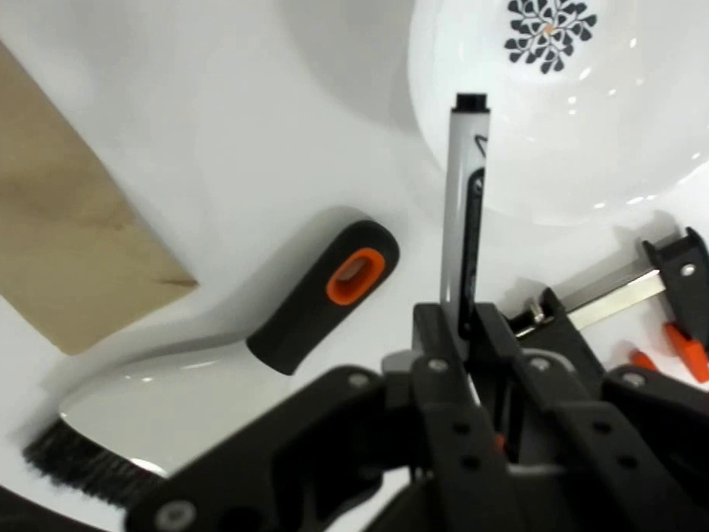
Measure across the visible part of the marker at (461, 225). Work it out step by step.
Real size ≈ 1.0 cm
Edges: (443, 224), (480, 227)
Size in the image = √((480 − 443)² + (227 − 224)²) = 37 px
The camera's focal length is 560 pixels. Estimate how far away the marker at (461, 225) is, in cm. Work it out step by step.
Depth = focal length × real size / size in the image = 560 × 1.0 / 37 = 15.1 cm
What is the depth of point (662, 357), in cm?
39.9
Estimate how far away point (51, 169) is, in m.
0.293
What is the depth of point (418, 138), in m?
0.299
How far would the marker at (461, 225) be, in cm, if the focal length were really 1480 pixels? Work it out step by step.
Depth = focal length × real size / size in the image = 1480 × 1.0 / 37 = 40.0 cm
